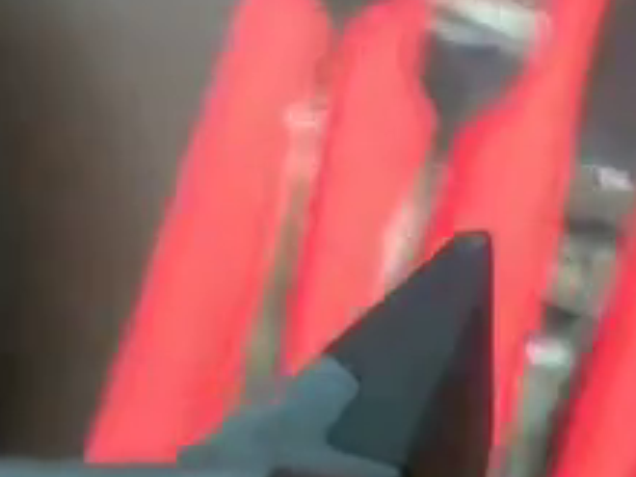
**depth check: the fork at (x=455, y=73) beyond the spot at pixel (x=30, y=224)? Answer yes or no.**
no

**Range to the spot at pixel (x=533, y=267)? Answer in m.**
approx. 0.169 m

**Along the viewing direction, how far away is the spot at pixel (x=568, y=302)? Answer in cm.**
approx. 16.6 cm

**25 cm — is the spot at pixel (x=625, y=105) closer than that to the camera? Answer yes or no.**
yes

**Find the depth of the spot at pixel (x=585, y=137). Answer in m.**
approx. 0.168 m

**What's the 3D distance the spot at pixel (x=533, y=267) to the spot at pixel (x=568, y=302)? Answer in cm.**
approx. 0.9 cm

